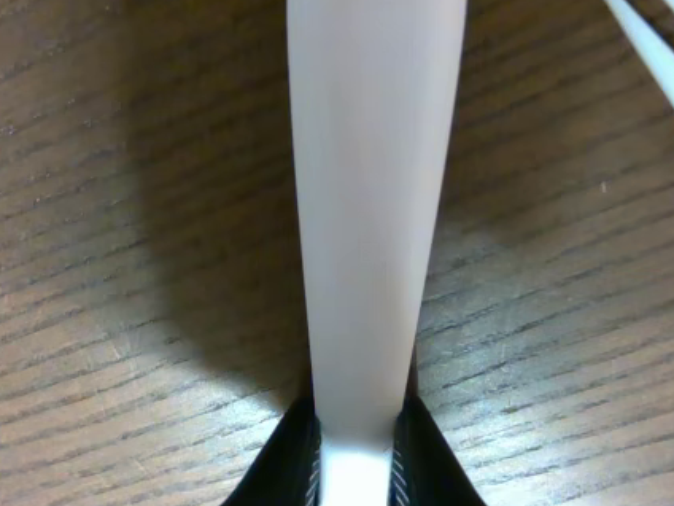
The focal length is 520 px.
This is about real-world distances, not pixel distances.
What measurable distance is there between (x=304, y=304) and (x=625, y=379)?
0.191 ft

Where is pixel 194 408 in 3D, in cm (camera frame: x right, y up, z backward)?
(-2.6, -2.9, -9.7)

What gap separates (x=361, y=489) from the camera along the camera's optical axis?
0.326ft

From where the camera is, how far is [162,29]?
2.82 inches

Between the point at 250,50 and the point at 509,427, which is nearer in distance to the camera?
the point at 250,50

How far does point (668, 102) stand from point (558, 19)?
20mm

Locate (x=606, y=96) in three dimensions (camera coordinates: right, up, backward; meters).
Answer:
(0.038, 0.022, -0.071)

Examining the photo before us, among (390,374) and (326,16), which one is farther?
(390,374)

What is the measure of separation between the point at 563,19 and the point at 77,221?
78 mm

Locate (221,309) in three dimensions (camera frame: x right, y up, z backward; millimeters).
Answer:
(-19, -10, -88)

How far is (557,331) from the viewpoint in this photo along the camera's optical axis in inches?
3.40

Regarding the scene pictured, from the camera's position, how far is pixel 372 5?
6.8cm

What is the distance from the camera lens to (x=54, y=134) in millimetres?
78

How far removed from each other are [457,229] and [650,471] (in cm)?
6.4

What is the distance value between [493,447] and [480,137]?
5.9cm

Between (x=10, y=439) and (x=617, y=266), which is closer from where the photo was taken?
(x=617, y=266)

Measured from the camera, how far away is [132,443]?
0.333 feet

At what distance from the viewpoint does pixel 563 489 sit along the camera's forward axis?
10.0cm

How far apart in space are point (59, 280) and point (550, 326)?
8.3cm

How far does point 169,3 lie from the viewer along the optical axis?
2.76 inches

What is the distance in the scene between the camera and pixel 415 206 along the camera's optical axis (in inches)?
3.08
